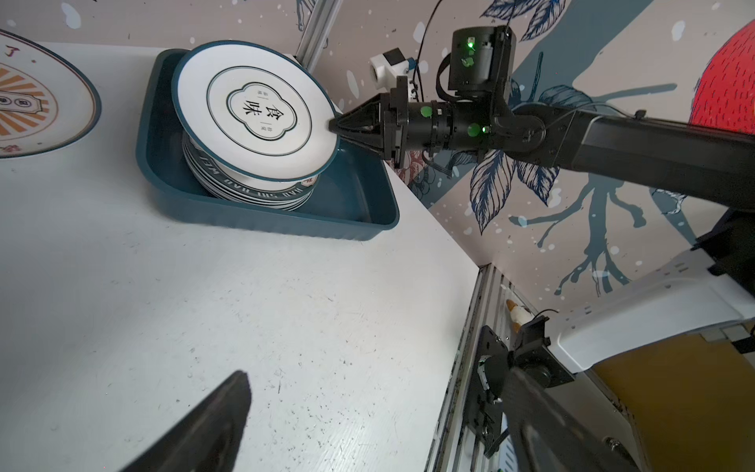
<question>in the picture, is the top plate seen at <255, 110> down or up relative to the dark teal plastic bin seen at <350, 209>?</question>
<answer>up</answer>
<question>Which way, closer to the camera or farther from it, must the top plate seen at <255, 110> be carried to arrive at the dark teal plastic bin seen at <350, 209>?</question>
<answer>farther</answer>
<question>If the robot's other arm moved the dark teal plastic bin seen at <350, 209> into line with this gripper, toward which side of the image would it move it?</question>
<answer>right</answer>
